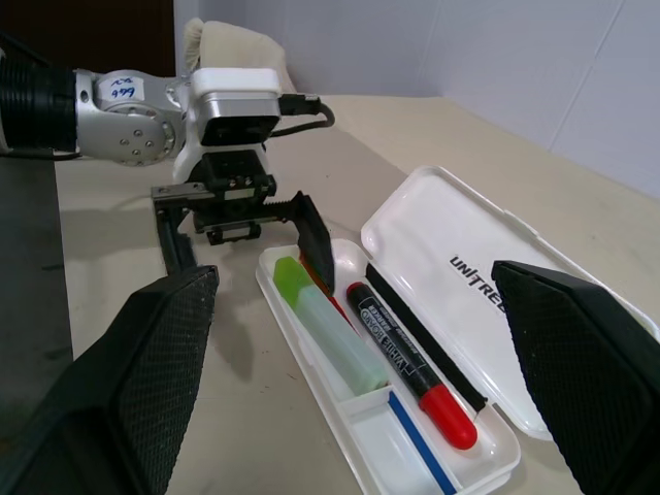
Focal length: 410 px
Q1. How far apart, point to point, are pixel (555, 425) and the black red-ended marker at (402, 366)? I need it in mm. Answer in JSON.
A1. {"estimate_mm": 202}

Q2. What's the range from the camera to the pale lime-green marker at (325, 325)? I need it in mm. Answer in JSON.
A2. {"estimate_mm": 285}

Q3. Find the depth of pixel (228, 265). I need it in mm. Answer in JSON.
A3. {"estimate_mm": 338}

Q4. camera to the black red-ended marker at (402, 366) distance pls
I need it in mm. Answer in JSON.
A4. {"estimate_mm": 272}

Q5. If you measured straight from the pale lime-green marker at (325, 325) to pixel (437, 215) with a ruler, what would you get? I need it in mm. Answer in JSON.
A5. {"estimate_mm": 133}

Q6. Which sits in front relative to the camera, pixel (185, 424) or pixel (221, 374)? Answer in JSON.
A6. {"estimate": "pixel (185, 424)"}

